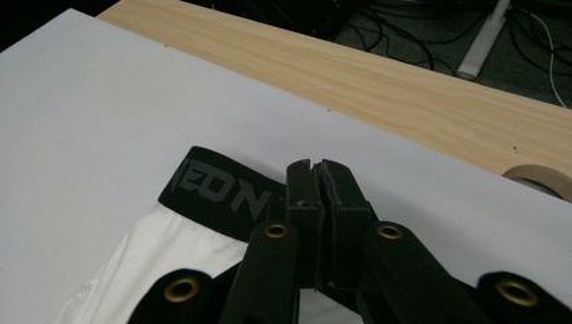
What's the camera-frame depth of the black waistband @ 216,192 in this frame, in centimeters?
about 19.0 cm
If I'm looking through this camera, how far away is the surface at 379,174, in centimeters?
about 19.1 cm
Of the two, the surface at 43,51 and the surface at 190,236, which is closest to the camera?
the surface at 190,236
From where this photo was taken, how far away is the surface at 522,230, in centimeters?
about 15.8 cm
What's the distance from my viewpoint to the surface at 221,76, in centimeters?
about 27.1 cm
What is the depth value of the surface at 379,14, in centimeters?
about 139.7 cm
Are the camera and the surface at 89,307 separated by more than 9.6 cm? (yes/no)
yes
